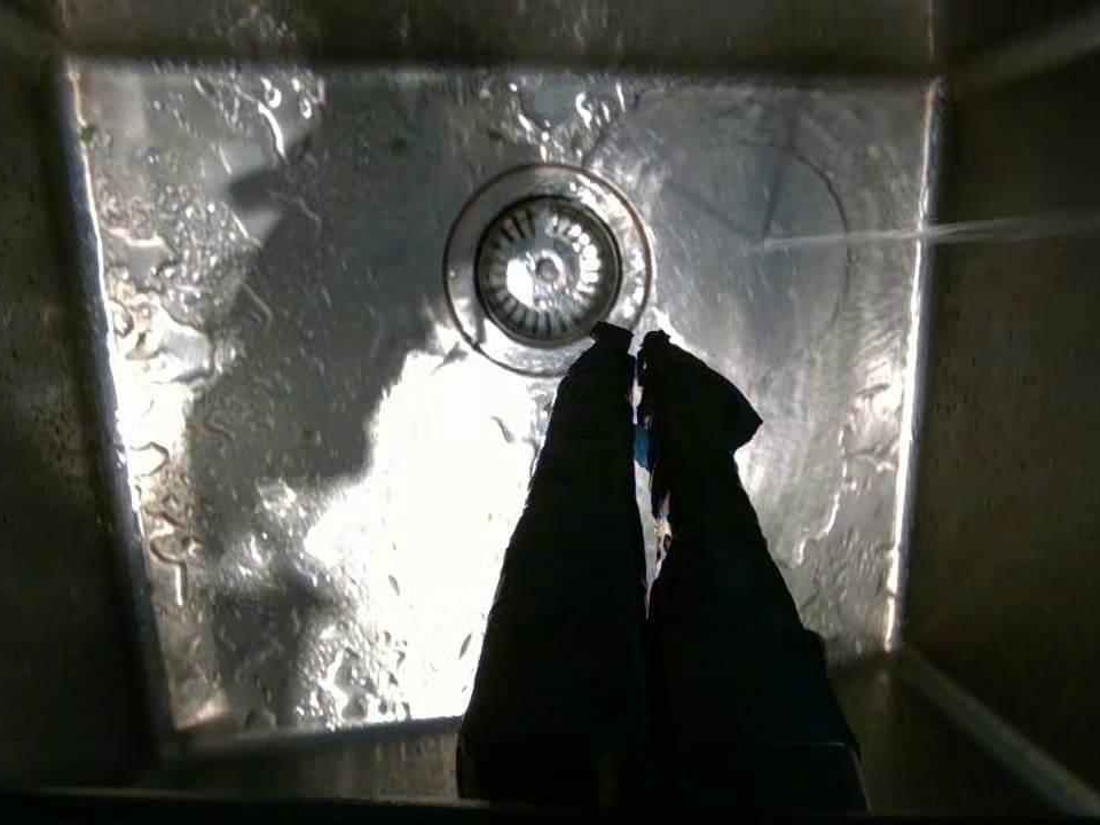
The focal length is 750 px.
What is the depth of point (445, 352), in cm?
42.0
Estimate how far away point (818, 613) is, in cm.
50.7
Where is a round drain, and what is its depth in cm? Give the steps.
Location: (545, 244)
Opposite edges: (457, 321), (630, 209)
Apparent size = √((630 - 457)² + (321 - 209)²) = 206 px
Real size ≈ 11.6 cm
Distance from the camera = focal length × real size / apparent size = 750 × 11.6 / 206 = 42.2 cm
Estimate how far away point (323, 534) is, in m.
0.43
